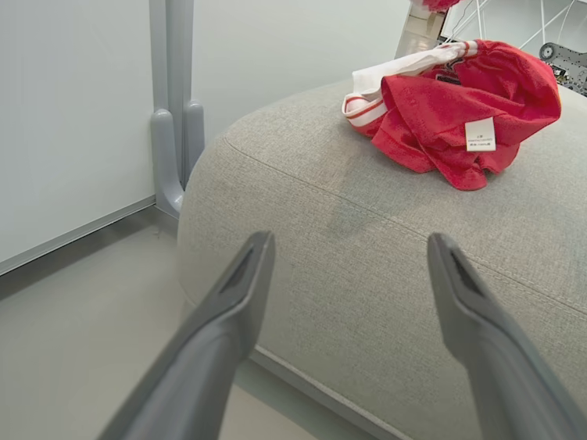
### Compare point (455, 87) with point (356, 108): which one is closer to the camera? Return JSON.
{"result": "point (455, 87)"}

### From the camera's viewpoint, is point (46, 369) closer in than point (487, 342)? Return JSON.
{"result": false}

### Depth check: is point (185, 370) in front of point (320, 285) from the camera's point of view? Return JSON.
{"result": true}

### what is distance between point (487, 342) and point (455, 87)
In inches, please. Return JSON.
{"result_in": 12.7}

